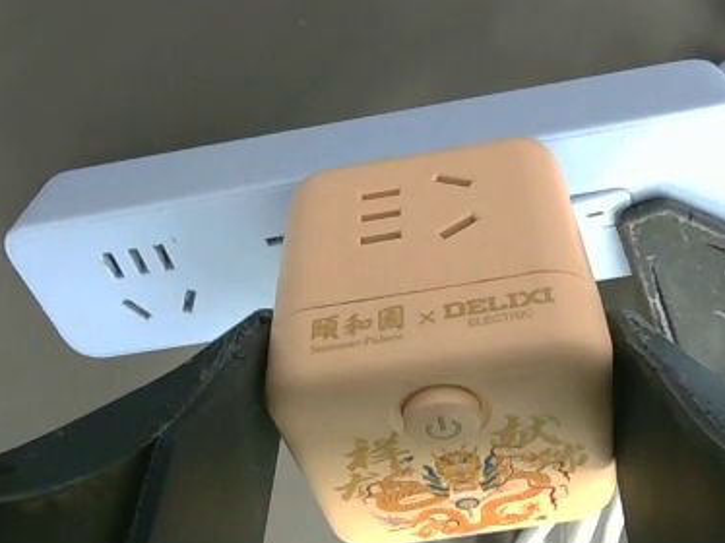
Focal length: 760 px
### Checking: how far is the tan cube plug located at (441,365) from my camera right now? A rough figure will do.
Maybe 5 in.

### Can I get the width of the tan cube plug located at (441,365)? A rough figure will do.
2 in or so.

